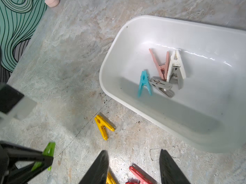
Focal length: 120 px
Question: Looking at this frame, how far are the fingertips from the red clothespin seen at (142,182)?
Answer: Roughly 0.155m.

